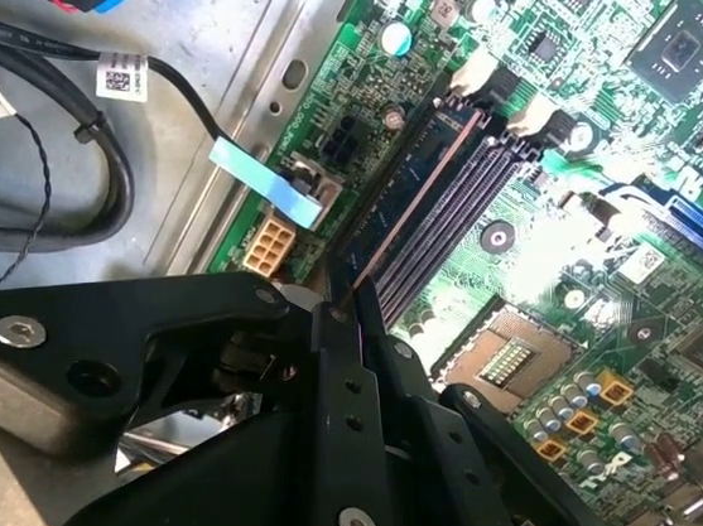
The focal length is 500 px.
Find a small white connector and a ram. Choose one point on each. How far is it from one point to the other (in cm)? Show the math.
Small white connector: pixel (270, 241), depth ~ 15.9 cm
Ram: pixel (414, 202), depth ~ 15.3 cm
Gap across the image ~ 4.6 cm
Depth gap = 15.9 - 15.3 = 0.6 cm
Straight-line distance = sqrt(gap across the image**2 + depth gap**2) = sqrt(4.6**2 + 0.6**2) = 4.6 cm
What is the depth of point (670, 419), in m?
0.214
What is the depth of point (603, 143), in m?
0.156
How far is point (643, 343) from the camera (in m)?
0.194
